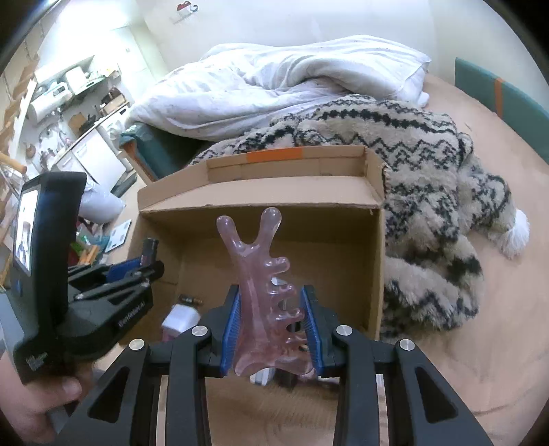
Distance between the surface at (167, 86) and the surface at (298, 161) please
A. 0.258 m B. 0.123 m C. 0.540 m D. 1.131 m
C
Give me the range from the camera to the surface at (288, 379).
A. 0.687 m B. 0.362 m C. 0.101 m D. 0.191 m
D
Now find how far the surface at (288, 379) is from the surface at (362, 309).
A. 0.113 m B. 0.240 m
A
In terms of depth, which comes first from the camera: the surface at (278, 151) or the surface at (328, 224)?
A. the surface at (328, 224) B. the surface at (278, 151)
A
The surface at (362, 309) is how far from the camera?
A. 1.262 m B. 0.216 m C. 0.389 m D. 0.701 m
B
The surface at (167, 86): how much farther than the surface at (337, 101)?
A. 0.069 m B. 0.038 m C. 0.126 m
C
